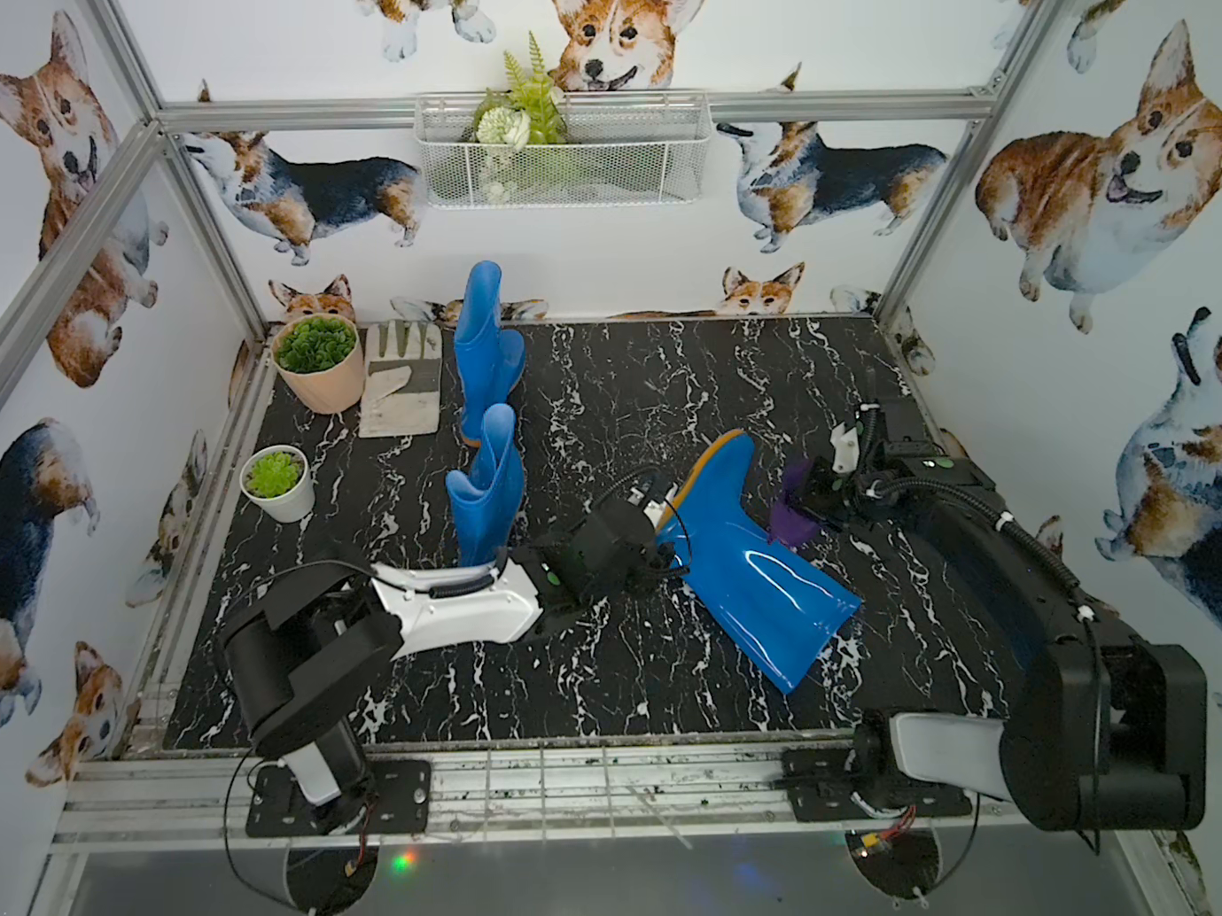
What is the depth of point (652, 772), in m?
0.775
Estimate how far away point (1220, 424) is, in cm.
67.2
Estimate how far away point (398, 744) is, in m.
0.798
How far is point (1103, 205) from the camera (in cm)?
80.9
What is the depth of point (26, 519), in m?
0.701
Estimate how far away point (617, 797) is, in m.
0.759
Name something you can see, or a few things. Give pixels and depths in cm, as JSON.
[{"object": "aluminium front rail", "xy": [105, 803], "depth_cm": 76.0}, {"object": "fern with white flower", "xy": [526, 110], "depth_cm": 83.5}, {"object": "green moss in white pot", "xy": [275, 473], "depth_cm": 91.0}, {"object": "small white plant pot", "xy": [276, 477], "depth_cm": 91.3}, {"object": "pink ribbed plant pot", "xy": [319, 358], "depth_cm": 104.3}, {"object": "green plant in pink pot", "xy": [306, 345], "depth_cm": 104.0}]
